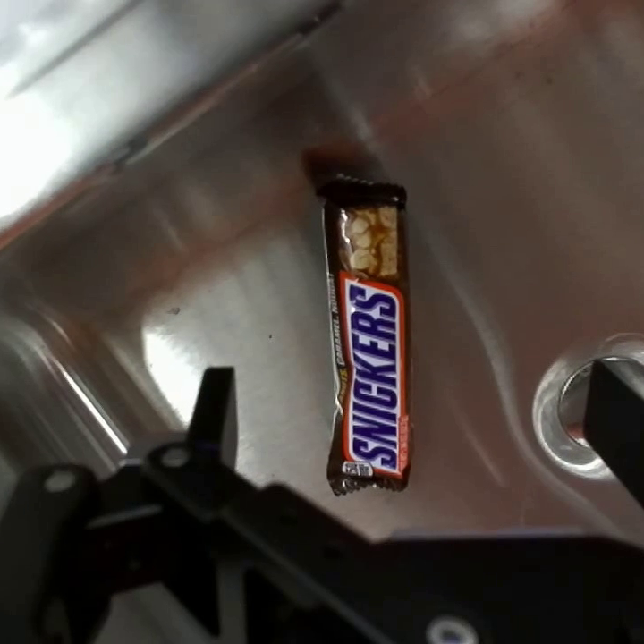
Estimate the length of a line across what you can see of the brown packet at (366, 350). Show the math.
Actual span ≈ 12.2 cm
Edges: (361, 181), (371, 485)
Span in pixels = sqrt((371 - 361)^2 + (485 - 181)^2) = 304 px
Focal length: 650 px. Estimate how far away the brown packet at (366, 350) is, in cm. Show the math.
Distance = focal length * actual span / span in pixels = 650 * 12.2 / 304 = 26.1 cm
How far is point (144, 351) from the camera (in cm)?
27.7
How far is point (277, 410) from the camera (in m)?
0.285
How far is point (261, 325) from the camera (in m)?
0.276
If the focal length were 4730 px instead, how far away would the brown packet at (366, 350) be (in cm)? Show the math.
Distance = focal length * actual span / span in pixels = 4730 * 12.2 / 304 = 189.8 cm
